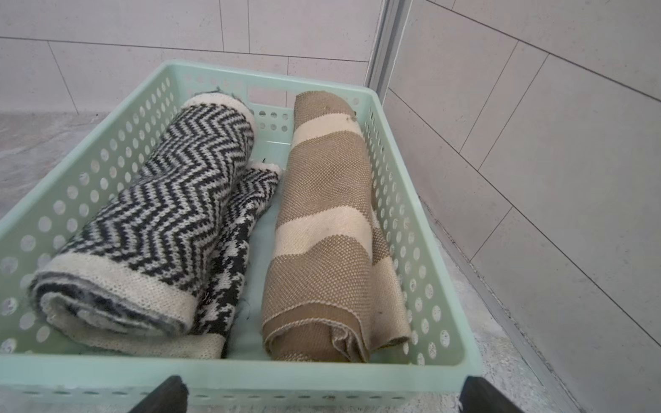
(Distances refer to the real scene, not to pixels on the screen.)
Give me the direct distance from the spot at pixel <564, 65> to the spot at pixel <281, 90>. No need to be exact.
about 299 millimeters

Give me the direct distance from the spot at pixel <452, 177> to the spot at pixel <218, 401>. No need to be exact.
about 340 millimeters

Give me the direct distance from the spot at pixel <16, 342> to the spot at pixel <376, 2>. No need to be exact.
about 527 millimeters

Camera-to-spot at pixel <218, 401> range? No need to be exact.
about 173 millimeters

Along the viewing direction, how far away is the spot at pixel <452, 177>? No need to be exact.
about 375 millimeters

How far does the spot at pixel <564, 65> lie from the point of view of this shot? No need to be exact.
about 250 millimeters

